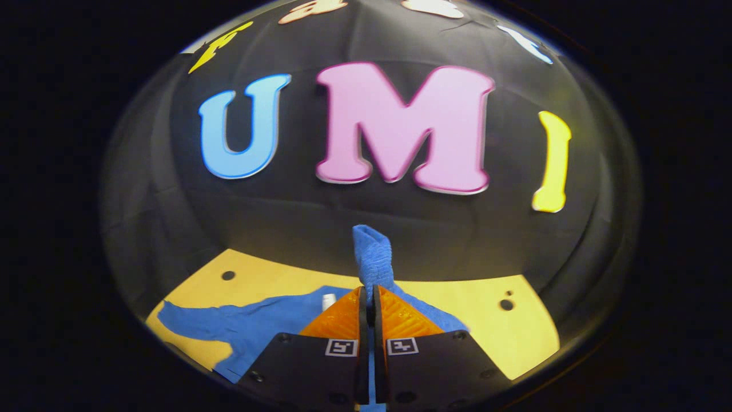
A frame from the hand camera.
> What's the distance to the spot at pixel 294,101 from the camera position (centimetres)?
Approx. 30.8 centimetres
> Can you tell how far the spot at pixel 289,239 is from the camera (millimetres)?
Approx. 478 millimetres
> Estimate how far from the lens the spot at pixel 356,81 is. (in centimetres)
Approx. 27.2 centimetres
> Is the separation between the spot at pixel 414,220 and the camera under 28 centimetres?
No
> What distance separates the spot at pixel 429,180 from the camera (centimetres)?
Approx. 34.6 centimetres
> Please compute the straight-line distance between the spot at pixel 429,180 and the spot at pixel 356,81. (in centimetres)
Approx. 26.9 centimetres
